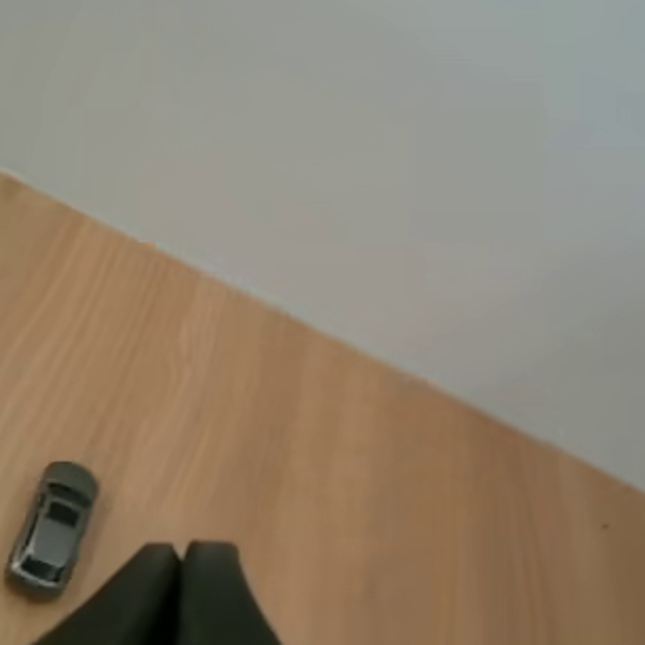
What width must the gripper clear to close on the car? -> 25 mm
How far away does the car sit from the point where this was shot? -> 341 mm
